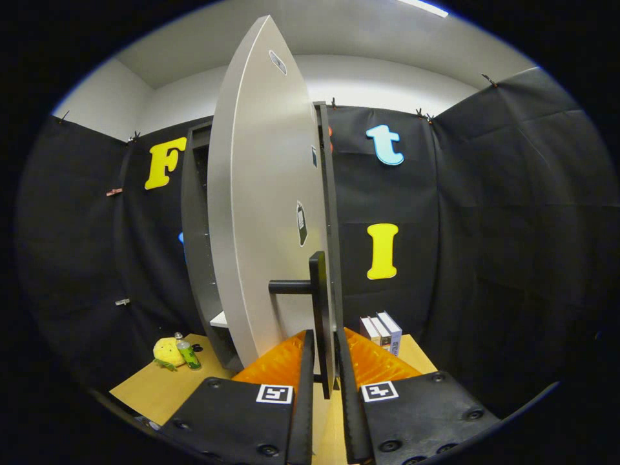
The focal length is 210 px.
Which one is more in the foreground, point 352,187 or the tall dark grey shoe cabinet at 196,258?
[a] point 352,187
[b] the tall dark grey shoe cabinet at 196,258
[b] the tall dark grey shoe cabinet at 196,258
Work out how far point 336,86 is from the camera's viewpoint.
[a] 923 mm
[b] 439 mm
[a] 923 mm
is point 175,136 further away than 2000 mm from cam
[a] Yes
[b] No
[b] No
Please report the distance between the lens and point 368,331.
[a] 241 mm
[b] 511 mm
[b] 511 mm
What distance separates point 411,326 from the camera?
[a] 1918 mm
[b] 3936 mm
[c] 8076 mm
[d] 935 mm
[d] 935 mm
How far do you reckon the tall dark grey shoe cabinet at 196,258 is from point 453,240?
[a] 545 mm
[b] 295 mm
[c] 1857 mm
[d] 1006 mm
[d] 1006 mm
